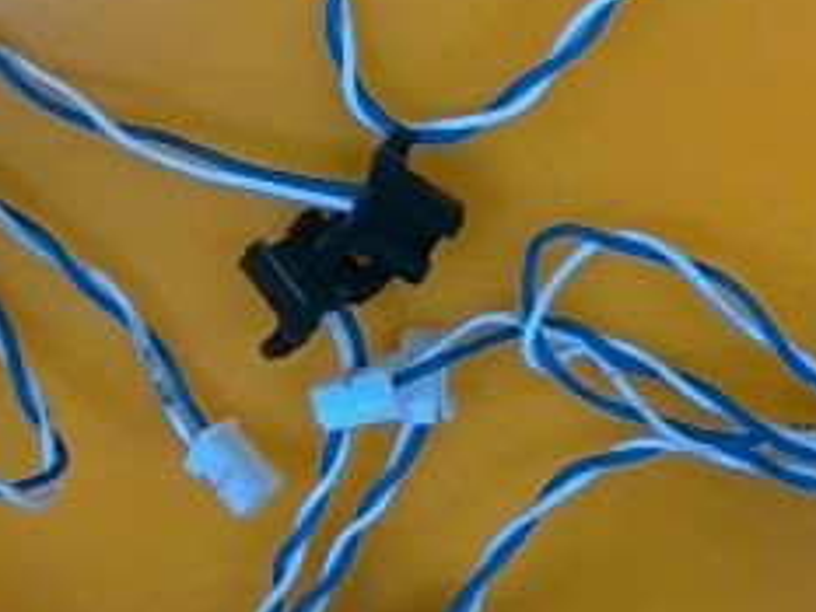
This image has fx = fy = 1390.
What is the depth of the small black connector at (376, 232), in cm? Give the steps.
True span ~ 1.9 cm
Edges: (271, 312), (436, 187)
Span in pixels = sqrt((436 - 271)**2 + (312 - 187)**2) = 207 px
Depth = focal length * true span / span in pixels = 1390 * 1.9 / 207 = 12.8 cm
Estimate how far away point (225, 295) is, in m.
0.136
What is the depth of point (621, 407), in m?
0.138
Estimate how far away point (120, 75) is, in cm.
13.1
